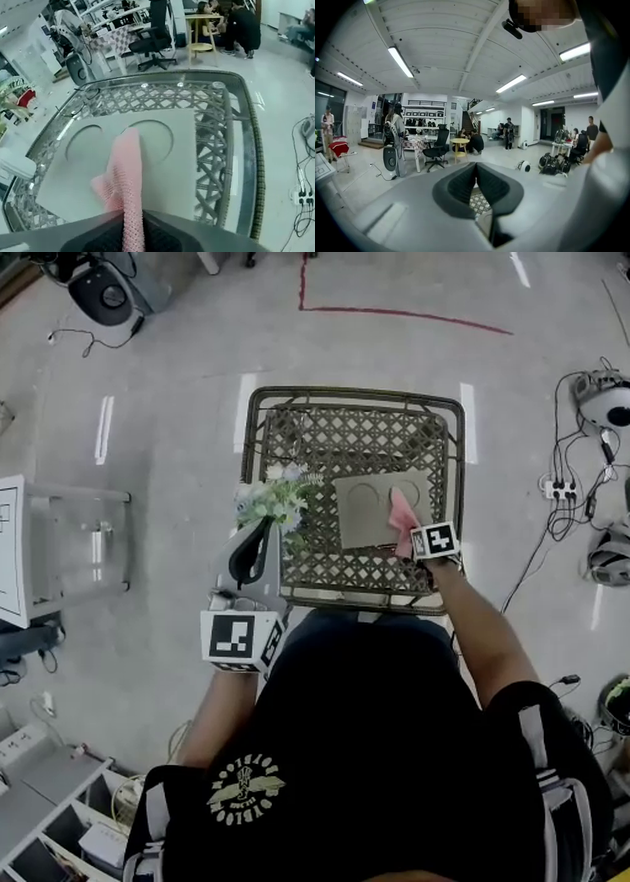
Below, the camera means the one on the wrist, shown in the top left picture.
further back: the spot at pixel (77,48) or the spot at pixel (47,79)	the spot at pixel (47,79)
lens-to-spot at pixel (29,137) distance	1.61 m
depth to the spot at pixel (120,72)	2.23 m
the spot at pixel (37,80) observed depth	3.16 m
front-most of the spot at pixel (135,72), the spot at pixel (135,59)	the spot at pixel (135,72)
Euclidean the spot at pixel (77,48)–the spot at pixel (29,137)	2.00 m
